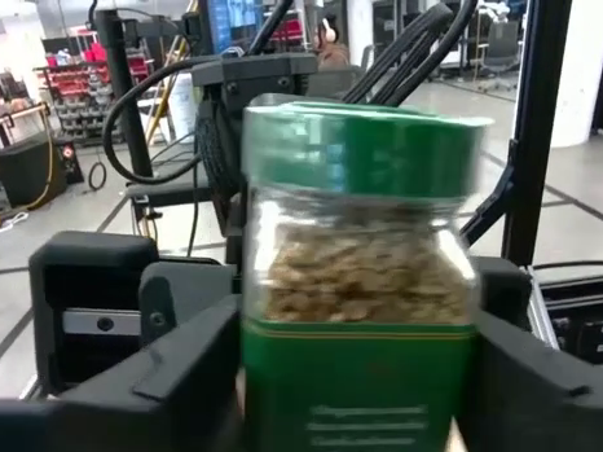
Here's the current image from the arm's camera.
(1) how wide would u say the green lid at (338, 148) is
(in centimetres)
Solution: approximately 1.5 cm
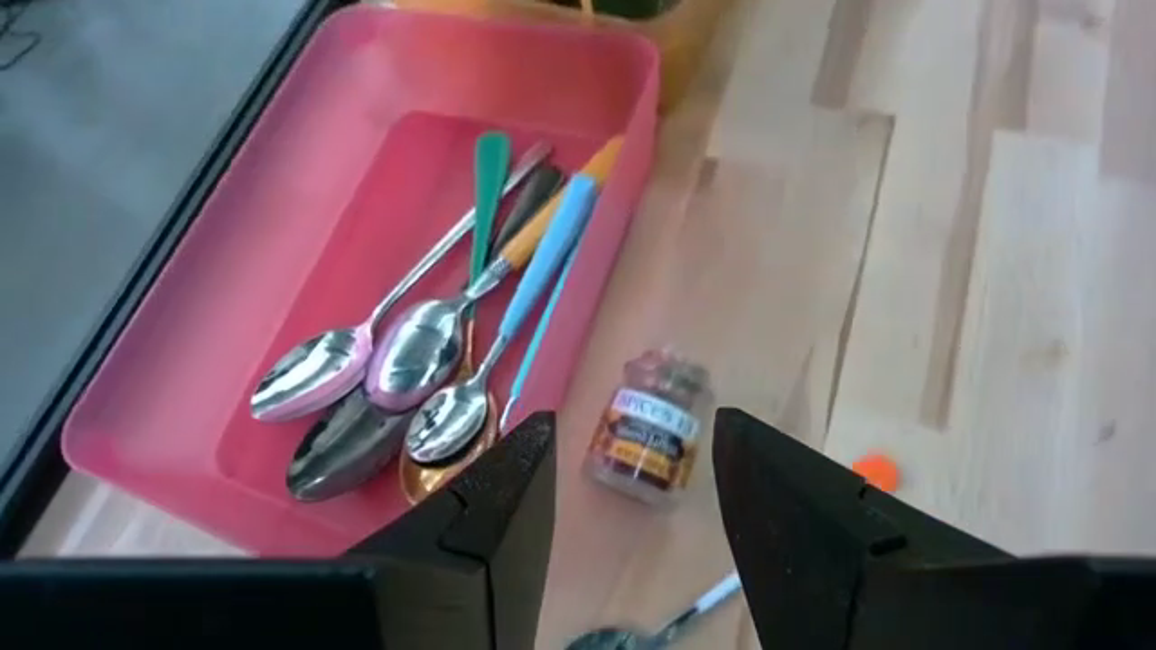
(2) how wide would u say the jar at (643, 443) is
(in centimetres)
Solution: approximately 3.7 cm
